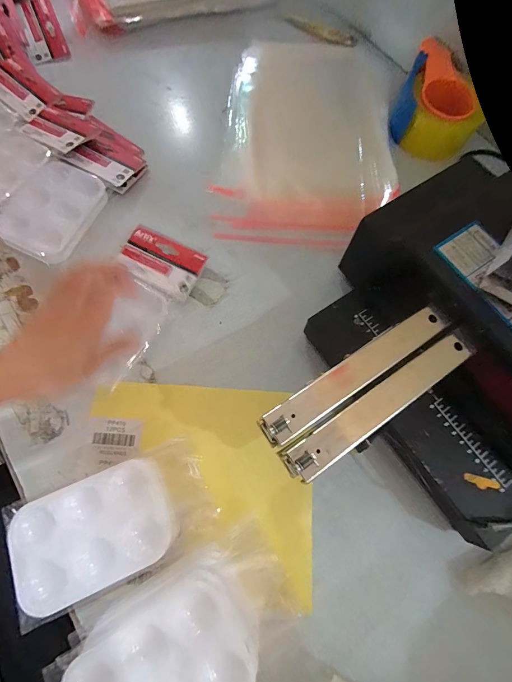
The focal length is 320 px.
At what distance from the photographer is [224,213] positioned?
43.0cm

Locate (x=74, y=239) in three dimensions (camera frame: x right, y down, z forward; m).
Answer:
(-0.222, -0.124, 0.386)

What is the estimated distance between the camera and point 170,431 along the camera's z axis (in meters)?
0.34

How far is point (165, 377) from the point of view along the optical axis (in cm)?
35.8

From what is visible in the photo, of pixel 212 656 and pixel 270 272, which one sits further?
pixel 270 272

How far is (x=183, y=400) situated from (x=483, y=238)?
33.1 cm

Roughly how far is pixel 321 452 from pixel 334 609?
0.579 ft

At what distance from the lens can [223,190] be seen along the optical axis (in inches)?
17.47

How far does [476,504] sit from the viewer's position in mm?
280

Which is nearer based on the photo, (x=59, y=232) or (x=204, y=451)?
(x=204, y=451)

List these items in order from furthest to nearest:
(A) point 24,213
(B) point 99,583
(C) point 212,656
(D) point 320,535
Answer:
1. (A) point 24,213
2. (D) point 320,535
3. (B) point 99,583
4. (C) point 212,656

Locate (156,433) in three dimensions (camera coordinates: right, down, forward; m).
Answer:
(-0.106, 0.099, 0.337)

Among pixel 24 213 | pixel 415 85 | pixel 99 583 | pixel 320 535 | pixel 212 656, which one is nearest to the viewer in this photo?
pixel 212 656

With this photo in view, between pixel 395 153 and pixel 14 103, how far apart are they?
539mm

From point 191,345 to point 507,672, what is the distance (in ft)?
1.39

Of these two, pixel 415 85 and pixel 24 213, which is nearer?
pixel 24 213

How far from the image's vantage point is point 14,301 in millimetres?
378

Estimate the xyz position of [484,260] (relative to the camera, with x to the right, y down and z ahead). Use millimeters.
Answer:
(201, -71, 277)

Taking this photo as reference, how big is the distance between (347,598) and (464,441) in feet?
0.59

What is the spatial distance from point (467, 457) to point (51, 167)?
563mm

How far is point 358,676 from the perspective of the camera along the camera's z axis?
0.28 m

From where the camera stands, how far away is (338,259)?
1.297ft

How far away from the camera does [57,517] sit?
27.1 centimetres
